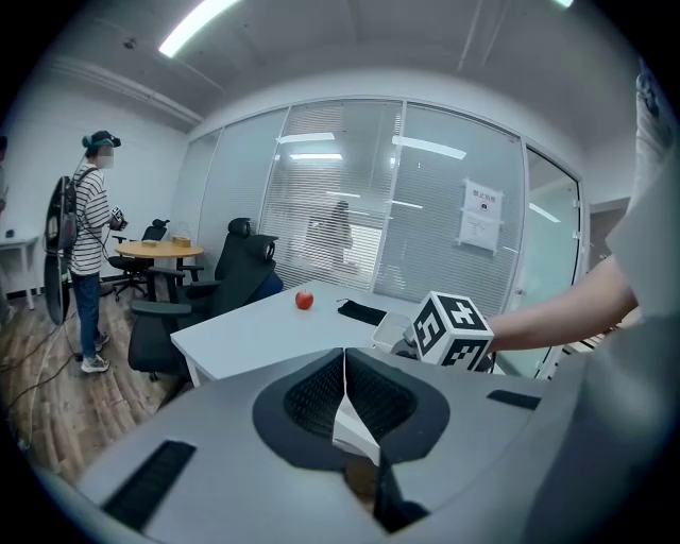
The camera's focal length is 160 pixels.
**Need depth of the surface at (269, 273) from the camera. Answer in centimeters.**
75.0 centimeters

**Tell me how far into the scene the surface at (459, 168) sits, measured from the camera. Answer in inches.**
35.5 inches

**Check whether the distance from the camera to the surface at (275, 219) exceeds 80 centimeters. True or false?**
True

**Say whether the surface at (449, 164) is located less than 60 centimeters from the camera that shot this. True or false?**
False

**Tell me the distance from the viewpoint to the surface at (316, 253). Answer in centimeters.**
120.0 centimeters

